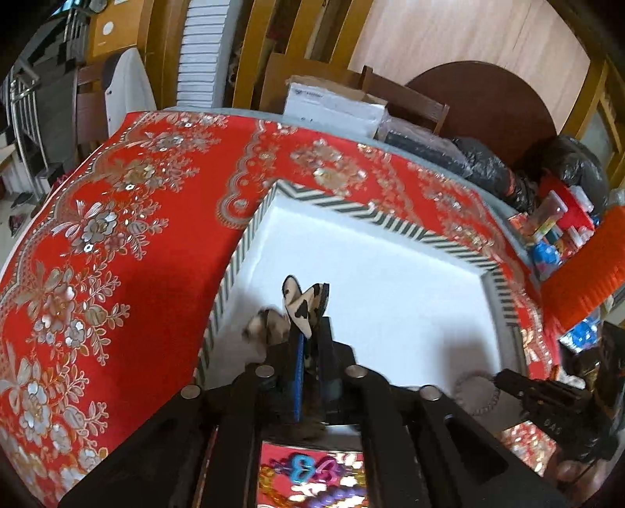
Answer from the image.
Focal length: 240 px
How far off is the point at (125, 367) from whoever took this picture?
12.6 centimetres
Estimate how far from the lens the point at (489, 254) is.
36.1 centimetres
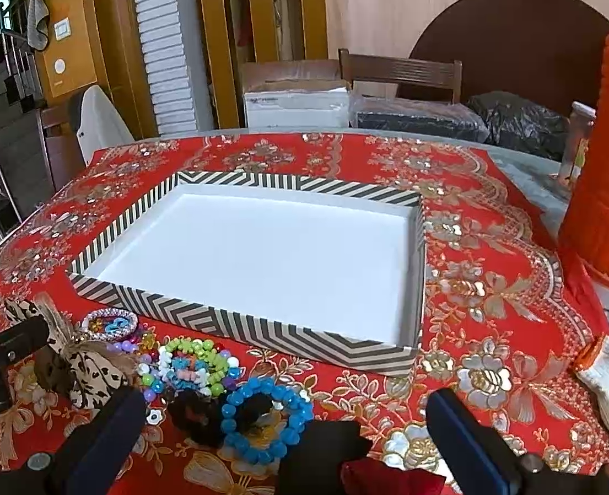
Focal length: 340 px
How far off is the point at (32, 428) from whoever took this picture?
17.6 centimetres
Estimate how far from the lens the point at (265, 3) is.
93.8 centimetres
